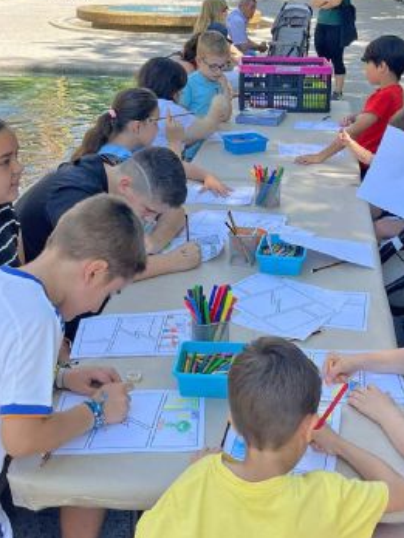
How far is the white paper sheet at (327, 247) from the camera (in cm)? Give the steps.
Edges: (280, 236), (375, 257)
True size ≈ 38.3 cm
Size in pixels = √((375 - 280)² + (257 - 236)²) = 97 px
Focal length ≈ 740 px
Distance from the camera = focal length × true size / size in pixels = 740 × 38.3 / 97 = 292.2 cm
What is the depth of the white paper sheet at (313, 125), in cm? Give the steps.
Edges: (293, 124), (339, 125)
True size ≈ 31.5 cm
Size in pixels = √((339 - 293)² + (125 - 124)²) = 46 px
Distance from the camera = focal length × true size / size in pixels = 740 × 31.5 / 46 = 506.7 cm
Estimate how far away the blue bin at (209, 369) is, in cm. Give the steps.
Edges: (178, 348), (243, 348)
True size ≈ 17.1 cm
Size in pixels = 243 - 178 = 65 px
Distance from the camera = focal length × true size / size in pixels = 740 × 17.1 / 65 = 194.7 cm
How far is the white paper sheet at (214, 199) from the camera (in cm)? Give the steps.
Edges: (187, 195), (253, 196)
True size ≈ 32.2 cm
Size in pixels = √((253 - 187)² + (196 - 195)²) = 66 px
Distance from the camera = focal length × true size / size in pixels = 740 × 32.2 / 66 = 361.0 cm
